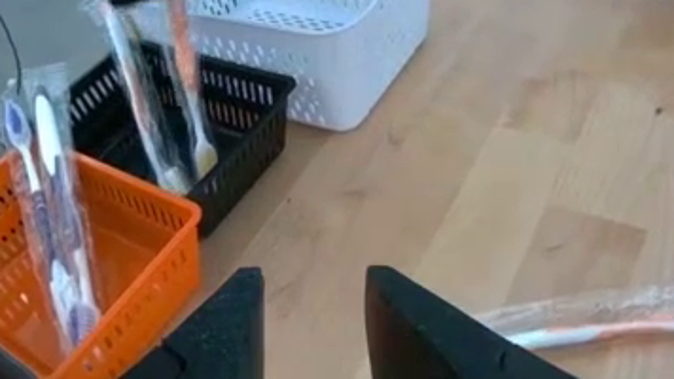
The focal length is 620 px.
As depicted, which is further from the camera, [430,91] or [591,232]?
[430,91]

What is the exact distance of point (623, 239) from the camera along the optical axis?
0.327 m

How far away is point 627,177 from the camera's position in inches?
13.93

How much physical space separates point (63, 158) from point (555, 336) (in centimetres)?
26.8

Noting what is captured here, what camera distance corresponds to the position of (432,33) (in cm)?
47.1

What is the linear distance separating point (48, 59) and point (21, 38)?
10.80 inches

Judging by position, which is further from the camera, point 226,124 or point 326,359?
point 226,124

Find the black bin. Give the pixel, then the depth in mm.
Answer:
[231,118], 412 mm

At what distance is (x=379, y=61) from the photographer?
396 mm

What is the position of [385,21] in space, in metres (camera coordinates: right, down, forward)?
(0.028, -0.102, 0.379)

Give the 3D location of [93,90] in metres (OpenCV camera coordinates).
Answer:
(-0.171, -0.070, 0.411)

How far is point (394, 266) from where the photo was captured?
0.333 metres

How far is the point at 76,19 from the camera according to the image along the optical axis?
7.796 ft

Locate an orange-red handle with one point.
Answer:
[184, 57]

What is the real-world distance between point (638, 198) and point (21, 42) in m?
2.507

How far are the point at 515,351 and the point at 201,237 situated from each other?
0.297m

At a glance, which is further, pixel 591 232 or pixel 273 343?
pixel 591 232

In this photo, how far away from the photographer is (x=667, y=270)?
1.024 feet

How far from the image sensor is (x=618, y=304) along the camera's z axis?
0.303 meters
